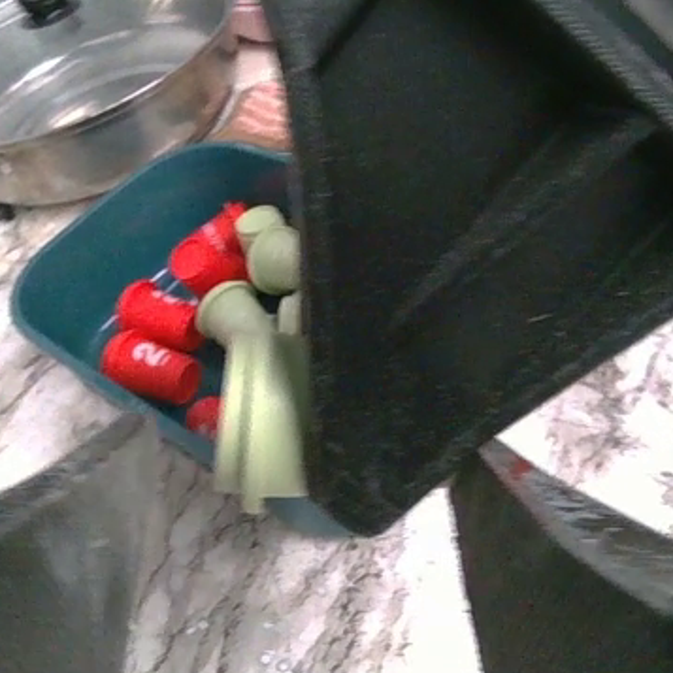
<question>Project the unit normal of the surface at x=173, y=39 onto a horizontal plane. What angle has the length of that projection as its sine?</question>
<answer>46 deg.</answer>
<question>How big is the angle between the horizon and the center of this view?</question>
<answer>47 deg.</answer>
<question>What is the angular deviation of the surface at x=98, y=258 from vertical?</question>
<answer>7 deg.</answer>
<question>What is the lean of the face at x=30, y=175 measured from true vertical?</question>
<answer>18 deg.</answer>
